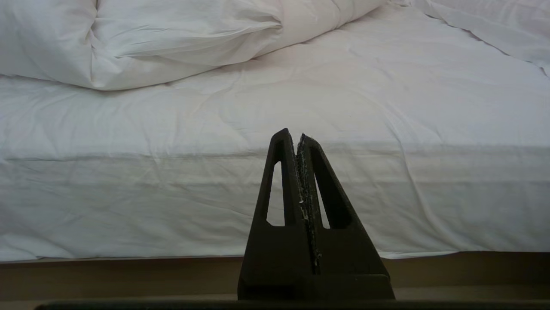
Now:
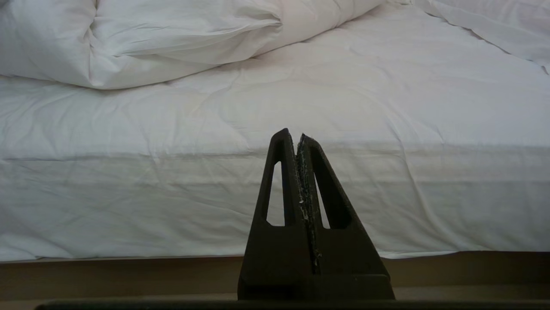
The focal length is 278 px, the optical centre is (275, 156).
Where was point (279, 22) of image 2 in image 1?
[280, 24]
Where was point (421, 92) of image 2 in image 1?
[420, 93]
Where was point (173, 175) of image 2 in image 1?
[174, 176]
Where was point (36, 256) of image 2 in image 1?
[37, 256]
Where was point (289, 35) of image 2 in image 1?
[289, 37]
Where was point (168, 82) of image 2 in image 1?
[169, 83]
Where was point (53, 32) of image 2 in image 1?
[55, 34]
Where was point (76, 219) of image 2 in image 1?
[77, 219]
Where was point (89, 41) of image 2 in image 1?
[90, 43]
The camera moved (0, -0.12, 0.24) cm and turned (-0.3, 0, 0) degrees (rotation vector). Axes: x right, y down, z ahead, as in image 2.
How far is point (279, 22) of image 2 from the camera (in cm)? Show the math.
Match in image 1: (280, 24)
Lens distortion: small
Without the rotation = (280, 24) rotated by (0.3, 0, 0) degrees = (280, 22)
Parallax in x = 280 - 279 = 1 px, too small to triangulate
Depth by eye ≈ 47.9 cm
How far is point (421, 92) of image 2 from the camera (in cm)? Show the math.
Match in image 1: (420, 93)
Lens distortion: small
Without the rotation = (420, 93) rotated by (0.3, 0, 0) degrees = (420, 91)
Parallax in x = 420 - 421 = -1 px, too small to triangulate
Depth by eye ≈ 46.6 cm
